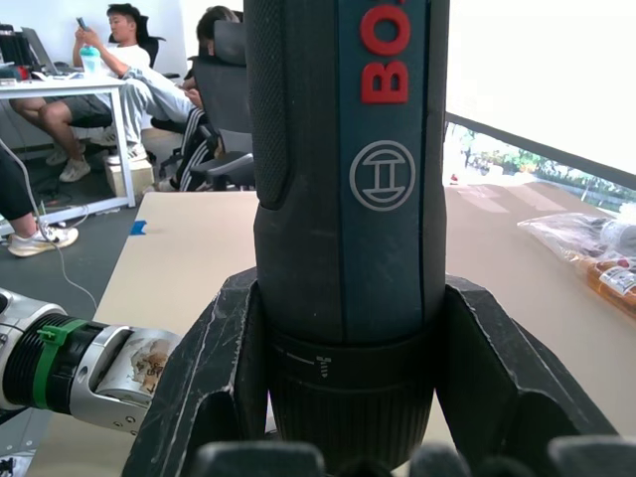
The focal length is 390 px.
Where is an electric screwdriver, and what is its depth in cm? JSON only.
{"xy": [350, 226], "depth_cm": 6.5}
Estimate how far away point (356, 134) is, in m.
0.062
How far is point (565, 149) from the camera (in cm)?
92.7
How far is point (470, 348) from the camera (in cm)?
6.7
